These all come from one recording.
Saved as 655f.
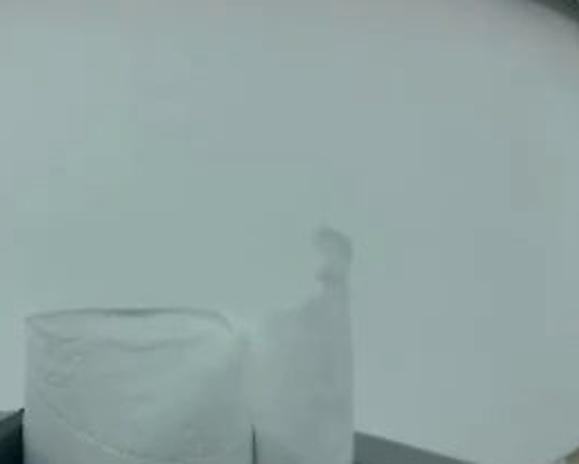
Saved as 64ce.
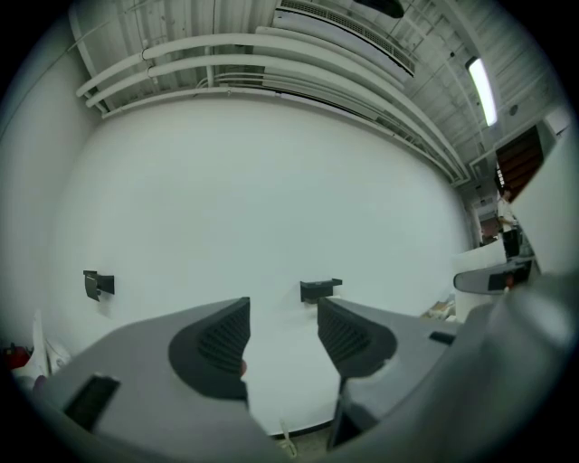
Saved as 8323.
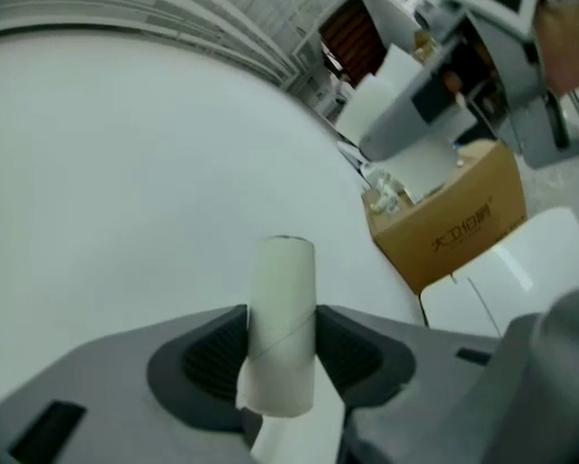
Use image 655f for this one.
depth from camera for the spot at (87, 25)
709 mm.
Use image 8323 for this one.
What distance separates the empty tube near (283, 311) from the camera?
94 mm.
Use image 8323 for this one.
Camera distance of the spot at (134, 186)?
198 mm.
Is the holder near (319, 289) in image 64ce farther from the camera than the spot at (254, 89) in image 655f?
No.
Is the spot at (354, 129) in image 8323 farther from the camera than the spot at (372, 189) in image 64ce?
No.
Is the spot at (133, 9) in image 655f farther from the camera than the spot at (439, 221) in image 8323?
Yes.
